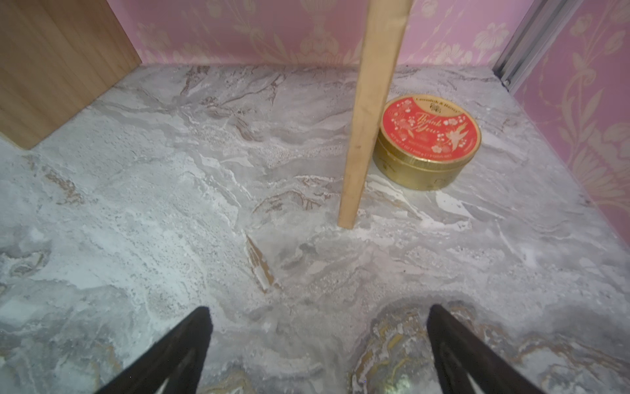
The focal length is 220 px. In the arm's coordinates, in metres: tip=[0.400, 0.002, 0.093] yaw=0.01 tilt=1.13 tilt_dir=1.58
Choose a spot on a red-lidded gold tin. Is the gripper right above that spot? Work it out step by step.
Red-lidded gold tin: pixel (427, 140)
Where the gripper would land: (317, 342)
Offset right in the picture ≈ 0.104 m
Offset up in the picture ≈ 0.147 m
Picture right, in the arm's axes = (cos(yaw), sin(yaw)) = (cos(0.01), sin(0.01)) = (1.000, 0.010)
Picture up, in the arm's axes = (-sin(yaw), cos(yaw)) = (-0.010, 1.000)
Move = offset right · picture right + offset up · picture up = 0.104 · (1.000, 0.010) + 0.147 · (-0.010, 1.000) = (0.103, 0.148) m
Target = tip + move = (0.400, 0.002) + (0.103, 0.148) = (0.503, 0.150) m
Length of the move = √(0.103² + 0.148²) = 0.180 m
Lined up (within 0.02 m)? 0.180 ≥ 0.02, so no
